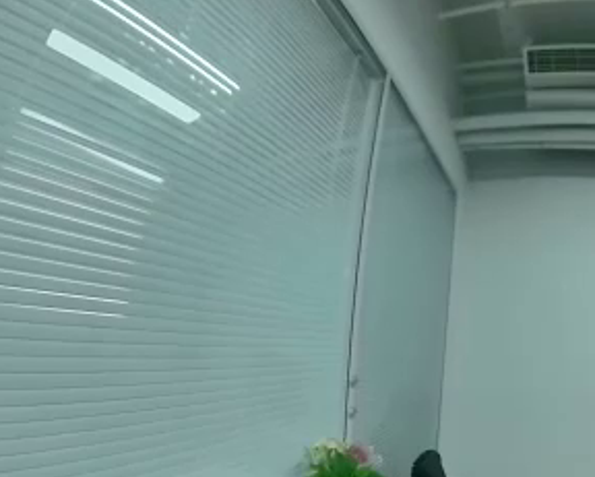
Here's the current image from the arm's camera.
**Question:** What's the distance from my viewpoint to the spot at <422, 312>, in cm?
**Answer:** 155.5 centimeters.

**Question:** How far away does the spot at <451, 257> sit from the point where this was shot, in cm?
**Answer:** 205.8 centimeters.

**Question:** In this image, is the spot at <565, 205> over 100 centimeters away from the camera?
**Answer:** Yes.

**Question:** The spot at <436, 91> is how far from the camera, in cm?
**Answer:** 180.0 centimeters.

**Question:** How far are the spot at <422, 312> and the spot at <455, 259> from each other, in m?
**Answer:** 0.786 meters.

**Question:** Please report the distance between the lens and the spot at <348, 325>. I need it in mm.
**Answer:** 1027 millimeters.

